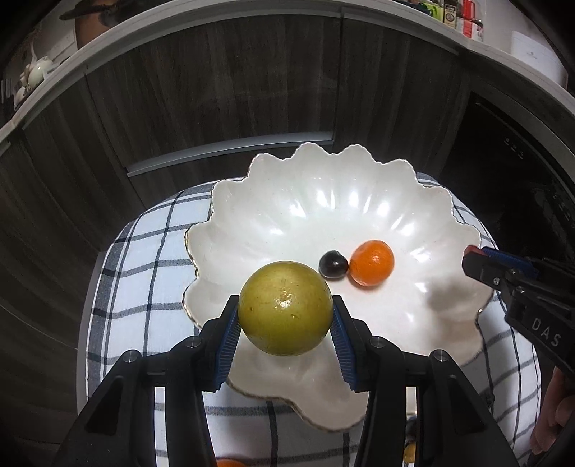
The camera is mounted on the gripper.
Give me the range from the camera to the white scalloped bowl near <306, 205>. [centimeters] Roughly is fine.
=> 26
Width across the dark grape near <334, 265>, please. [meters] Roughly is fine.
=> 0.03
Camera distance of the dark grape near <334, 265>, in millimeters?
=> 197
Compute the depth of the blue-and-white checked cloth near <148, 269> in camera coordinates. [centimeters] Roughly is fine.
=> 23
